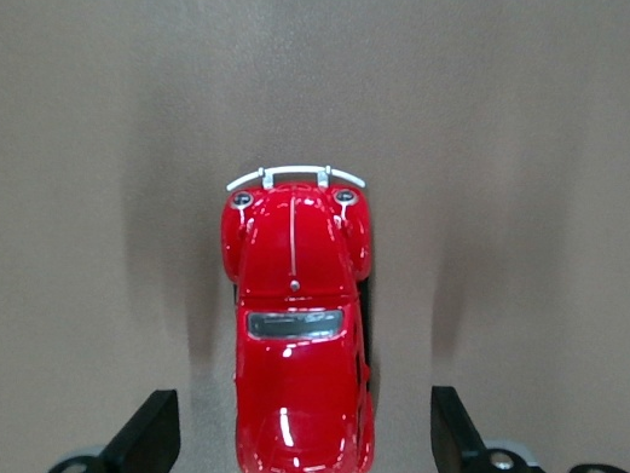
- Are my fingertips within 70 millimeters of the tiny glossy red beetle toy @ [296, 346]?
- Yes
